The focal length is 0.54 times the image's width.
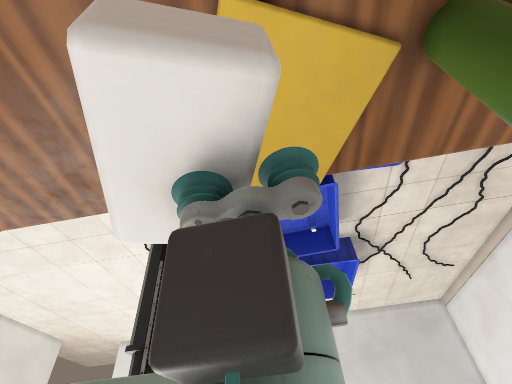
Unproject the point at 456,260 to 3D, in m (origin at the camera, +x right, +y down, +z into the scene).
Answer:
(1.803, 0.616, 2.542)

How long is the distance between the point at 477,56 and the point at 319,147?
0.194m

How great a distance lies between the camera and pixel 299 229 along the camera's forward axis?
1.996 metres

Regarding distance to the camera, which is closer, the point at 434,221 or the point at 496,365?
the point at 434,221

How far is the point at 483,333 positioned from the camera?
8.432ft

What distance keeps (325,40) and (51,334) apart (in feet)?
13.444

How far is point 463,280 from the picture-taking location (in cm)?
270.9

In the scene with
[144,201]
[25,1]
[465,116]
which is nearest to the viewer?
[144,201]

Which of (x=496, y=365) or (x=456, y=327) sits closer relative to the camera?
(x=496, y=365)

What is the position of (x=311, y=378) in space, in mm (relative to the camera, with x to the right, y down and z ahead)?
(14, 48, 73)

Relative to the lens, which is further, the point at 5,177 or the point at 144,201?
the point at 5,177

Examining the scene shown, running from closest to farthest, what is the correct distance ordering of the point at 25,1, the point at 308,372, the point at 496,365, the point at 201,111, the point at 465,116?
the point at 308,372 → the point at 201,111 → the point at 25,1 → the point at 465,116 → the point at 496,365

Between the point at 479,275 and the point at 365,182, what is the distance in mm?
1718

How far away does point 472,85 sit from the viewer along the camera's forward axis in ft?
0.816

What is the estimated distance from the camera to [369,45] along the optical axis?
0.302 metres

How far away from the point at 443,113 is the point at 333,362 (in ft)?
1.351

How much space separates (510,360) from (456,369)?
0.605m

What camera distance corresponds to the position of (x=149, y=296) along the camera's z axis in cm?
88.3

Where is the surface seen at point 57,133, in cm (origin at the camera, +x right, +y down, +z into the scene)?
(-25.5, -7.5, 36.4)

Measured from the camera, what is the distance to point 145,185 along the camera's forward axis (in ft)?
0.474

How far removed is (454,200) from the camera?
1896 millimetres

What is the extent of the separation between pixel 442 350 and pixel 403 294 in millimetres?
621

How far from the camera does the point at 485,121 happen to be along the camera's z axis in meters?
0.398
